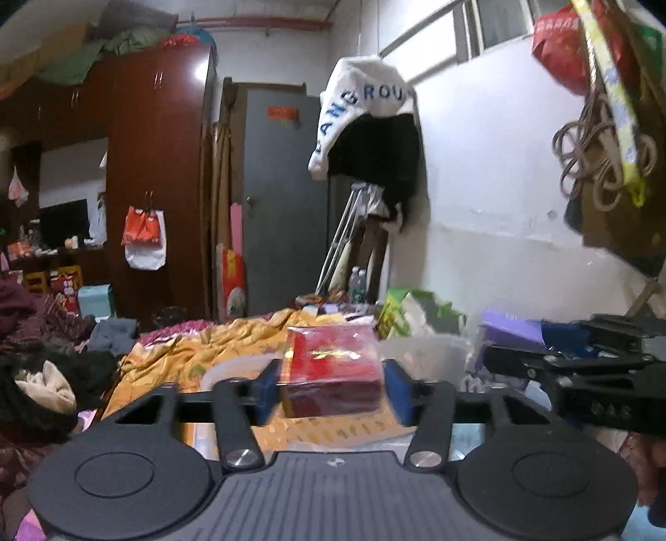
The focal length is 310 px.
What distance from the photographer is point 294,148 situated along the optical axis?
243.0 cm

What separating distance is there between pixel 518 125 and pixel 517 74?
0.600 ft

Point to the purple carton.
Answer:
(512, 329)

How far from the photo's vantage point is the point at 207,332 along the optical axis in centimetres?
117.0

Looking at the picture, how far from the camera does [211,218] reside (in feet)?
7.74

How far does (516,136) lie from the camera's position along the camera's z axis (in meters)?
0.74

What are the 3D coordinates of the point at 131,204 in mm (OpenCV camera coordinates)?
(-1498, -673, 1889)

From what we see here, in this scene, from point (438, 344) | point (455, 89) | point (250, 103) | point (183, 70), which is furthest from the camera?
point (250, 103)

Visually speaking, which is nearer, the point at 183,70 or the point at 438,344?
the point at 438,344

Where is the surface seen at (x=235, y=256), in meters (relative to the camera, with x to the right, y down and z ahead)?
(-0.796, -0.321, 2.448)

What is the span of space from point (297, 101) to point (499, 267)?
2.28 metres

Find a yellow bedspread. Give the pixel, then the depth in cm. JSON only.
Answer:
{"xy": [200, 354], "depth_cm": 99.7}

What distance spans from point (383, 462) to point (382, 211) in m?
1.39

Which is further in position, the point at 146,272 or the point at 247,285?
the point at 247,285

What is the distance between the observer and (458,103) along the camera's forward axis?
964 millimetres

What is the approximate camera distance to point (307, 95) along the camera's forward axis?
2.44 m

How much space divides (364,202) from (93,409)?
163.2 centimetres

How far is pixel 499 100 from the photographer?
2.527ft

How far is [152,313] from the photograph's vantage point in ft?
6.98
